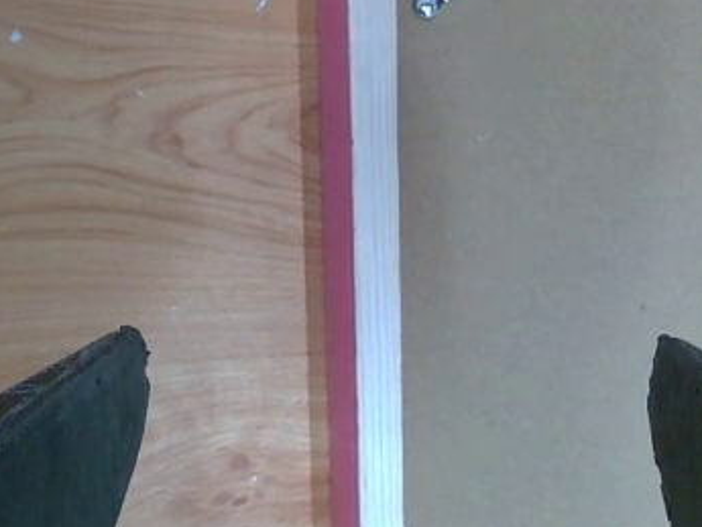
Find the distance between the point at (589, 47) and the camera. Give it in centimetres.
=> 28.7 centimetres.
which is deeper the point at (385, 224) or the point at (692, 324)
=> The point at (692, 324).
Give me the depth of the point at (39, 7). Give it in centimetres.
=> 21.5 centimetres.
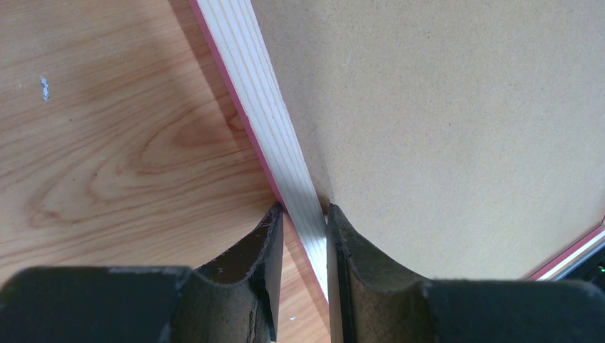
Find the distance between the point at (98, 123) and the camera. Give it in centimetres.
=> 10.2 centimetres.
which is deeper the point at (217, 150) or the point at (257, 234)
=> The point at (217, 150).
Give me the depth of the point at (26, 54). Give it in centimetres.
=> 8.7 centimetres.
